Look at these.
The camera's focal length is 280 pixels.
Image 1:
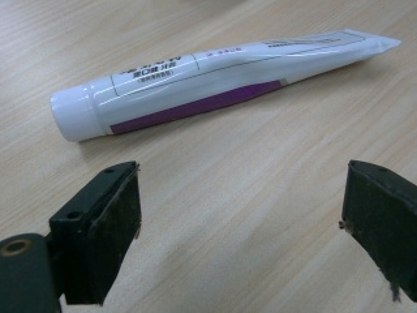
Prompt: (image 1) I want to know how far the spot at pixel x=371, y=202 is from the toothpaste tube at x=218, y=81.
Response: Approximately 10.1 centimeters.

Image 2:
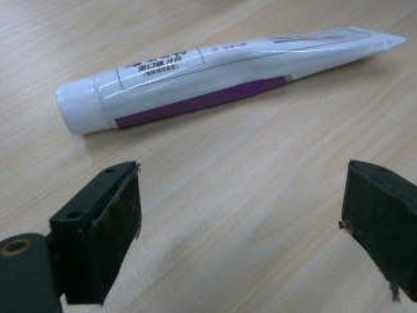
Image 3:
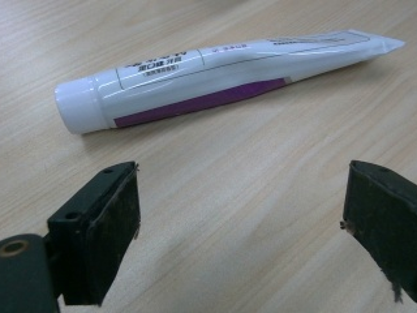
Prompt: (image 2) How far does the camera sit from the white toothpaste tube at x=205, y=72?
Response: Approximately 15.0 centimeters.

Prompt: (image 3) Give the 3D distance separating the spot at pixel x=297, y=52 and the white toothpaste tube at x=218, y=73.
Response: Approximately 4.8 centimeters.

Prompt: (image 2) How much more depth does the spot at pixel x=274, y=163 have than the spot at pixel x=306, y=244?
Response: Approximately 2.2 centimeters.

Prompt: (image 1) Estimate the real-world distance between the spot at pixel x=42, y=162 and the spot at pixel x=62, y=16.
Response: Approximately 13.8 centimeters.

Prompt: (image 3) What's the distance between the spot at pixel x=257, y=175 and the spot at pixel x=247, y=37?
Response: Approximately 11.3 centimeters.

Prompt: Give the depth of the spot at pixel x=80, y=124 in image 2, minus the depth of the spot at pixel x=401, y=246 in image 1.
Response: 7.7 centimeters.

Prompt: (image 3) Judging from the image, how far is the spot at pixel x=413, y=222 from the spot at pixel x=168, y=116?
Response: Approximately 12.6 centimeters.

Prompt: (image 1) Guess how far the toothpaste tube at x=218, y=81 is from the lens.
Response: Approximately 15.4 centimeters.

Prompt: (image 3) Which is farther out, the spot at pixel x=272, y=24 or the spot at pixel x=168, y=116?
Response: The spot at pixel x=272, y=24.

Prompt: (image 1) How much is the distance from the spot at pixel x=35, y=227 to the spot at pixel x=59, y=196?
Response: Approximately 1.7 centimeters.

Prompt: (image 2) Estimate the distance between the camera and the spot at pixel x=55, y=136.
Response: Approximately 16.2 centimeters.

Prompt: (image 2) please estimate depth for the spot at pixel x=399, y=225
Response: Approximately 6.9 centimeters.

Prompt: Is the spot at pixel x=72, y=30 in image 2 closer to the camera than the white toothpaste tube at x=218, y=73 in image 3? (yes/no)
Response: No.

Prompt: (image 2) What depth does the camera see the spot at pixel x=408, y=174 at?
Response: Approximately 14.1 centimeters.

